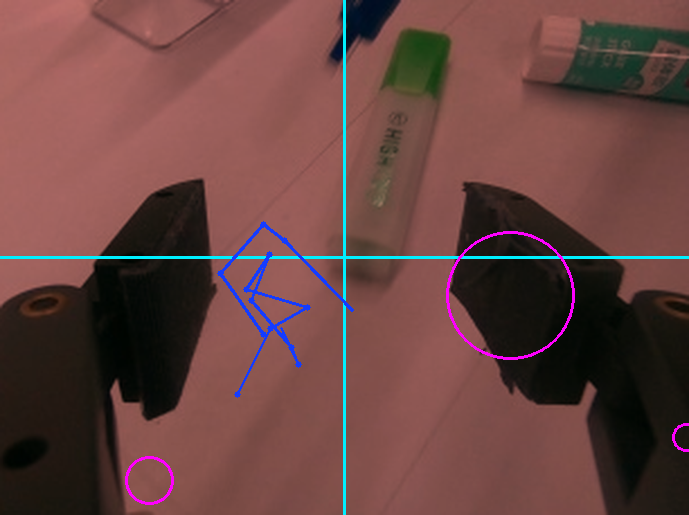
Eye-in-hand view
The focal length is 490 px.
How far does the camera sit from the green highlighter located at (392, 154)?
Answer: around 17.7 centimeters
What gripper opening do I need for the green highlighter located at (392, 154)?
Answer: around 2.4 centimeters
